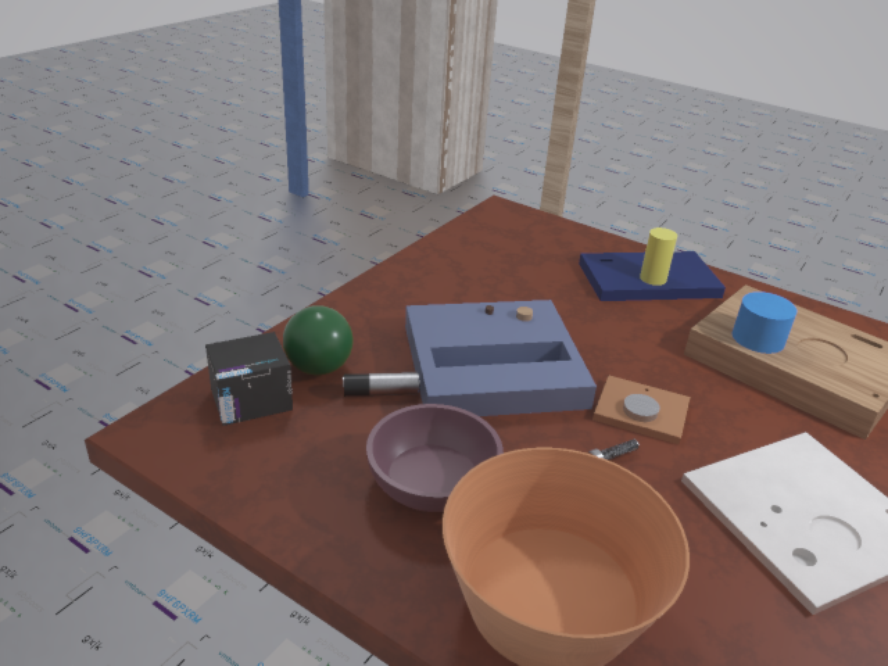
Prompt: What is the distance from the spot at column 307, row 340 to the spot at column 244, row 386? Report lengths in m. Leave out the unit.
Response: 0.073

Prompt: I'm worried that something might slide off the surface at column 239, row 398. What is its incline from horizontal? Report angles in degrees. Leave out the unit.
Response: 90

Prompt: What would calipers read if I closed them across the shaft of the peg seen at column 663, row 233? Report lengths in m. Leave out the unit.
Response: 0.031

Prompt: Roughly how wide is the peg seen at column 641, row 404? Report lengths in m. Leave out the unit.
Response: 0.032

